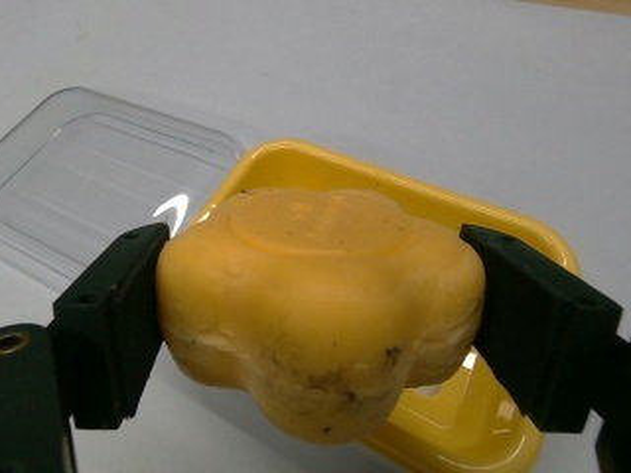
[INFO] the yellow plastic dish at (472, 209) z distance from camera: 15.8 cm
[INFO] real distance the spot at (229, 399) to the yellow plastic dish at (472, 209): 11.3 cm
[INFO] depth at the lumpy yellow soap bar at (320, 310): 6.5 cm
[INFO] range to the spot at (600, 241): 19.1 cm
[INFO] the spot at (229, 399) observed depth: 16.0 cm
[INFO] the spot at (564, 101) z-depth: 23.5 cm
